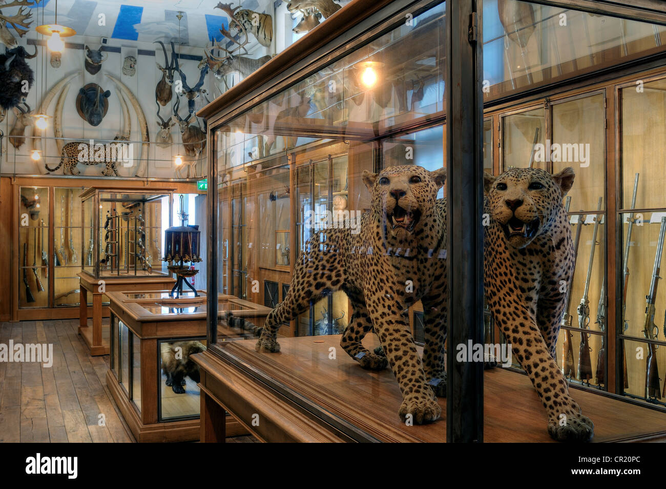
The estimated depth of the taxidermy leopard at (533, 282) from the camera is 2.66 m.
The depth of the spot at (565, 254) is 2.64 m.
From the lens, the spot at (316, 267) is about 3.16 m away.
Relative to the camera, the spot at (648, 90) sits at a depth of 2.67 m.
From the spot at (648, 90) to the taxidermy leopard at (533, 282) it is 0.67 m.
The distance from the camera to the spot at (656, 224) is 2.71 m.
